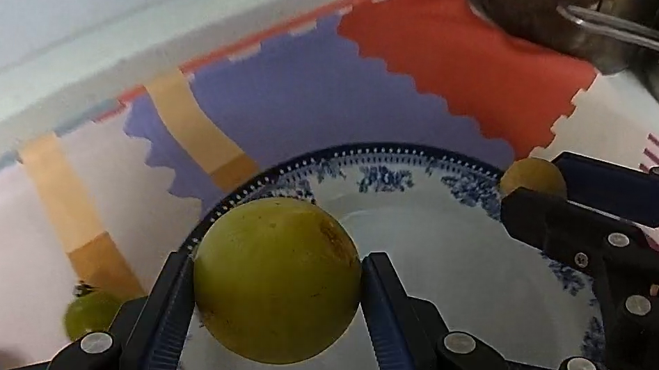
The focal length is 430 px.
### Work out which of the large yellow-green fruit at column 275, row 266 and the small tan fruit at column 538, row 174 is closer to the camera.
large yellow-green fruit

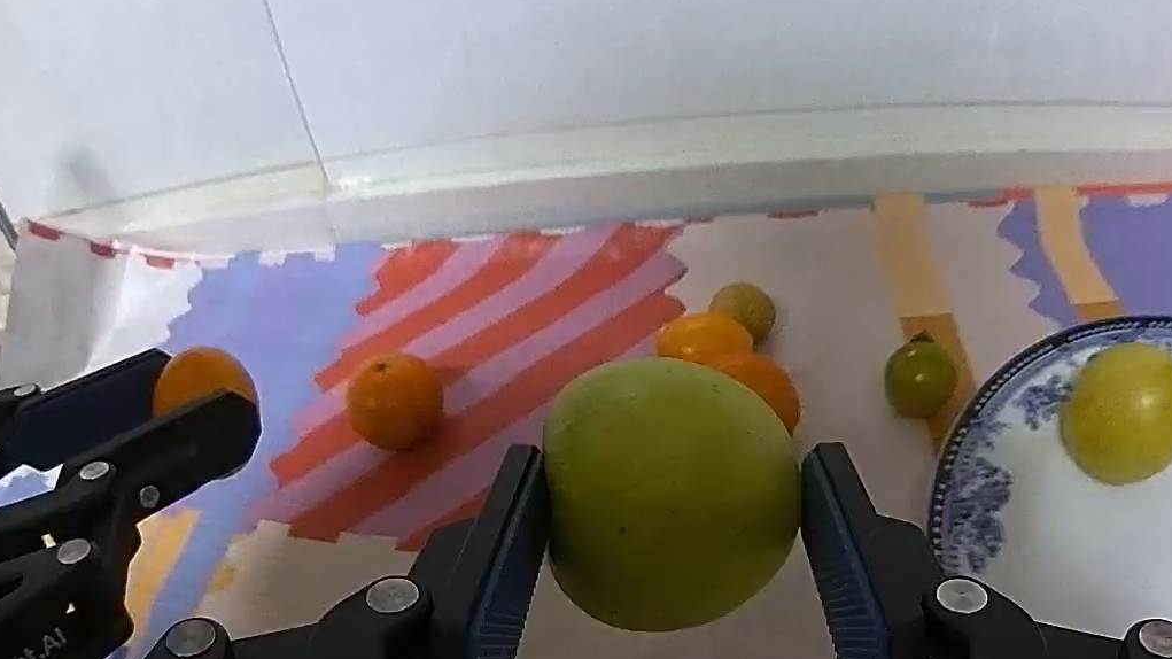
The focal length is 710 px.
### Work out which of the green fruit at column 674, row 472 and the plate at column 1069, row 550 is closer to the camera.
green fruit

